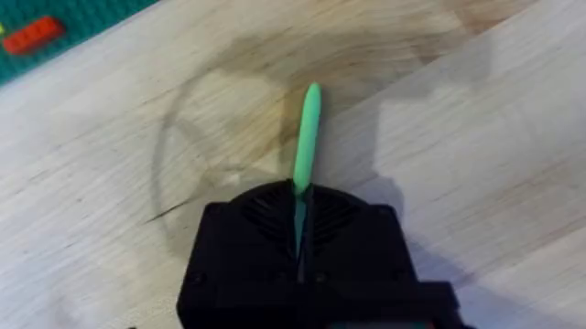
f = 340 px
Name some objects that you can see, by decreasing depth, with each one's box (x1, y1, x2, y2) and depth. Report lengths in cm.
- red toy brick: [3, 16, 65, 55]; 19.4 cm
- green toy baseplate: [0, 0, 157, 84]; 19.4 cm

